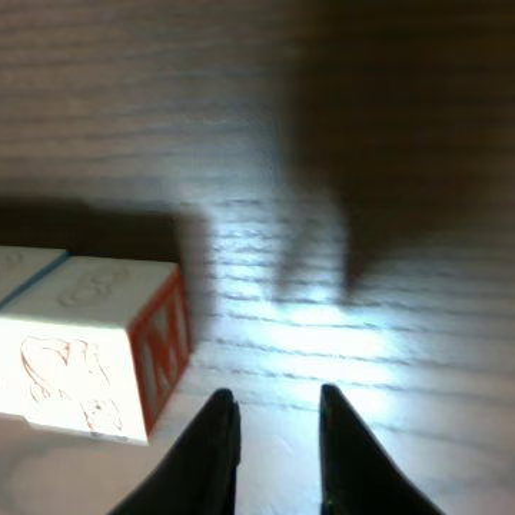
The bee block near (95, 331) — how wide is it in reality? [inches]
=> 1.6 in.
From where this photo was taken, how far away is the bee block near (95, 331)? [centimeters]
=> 9.1 cm.
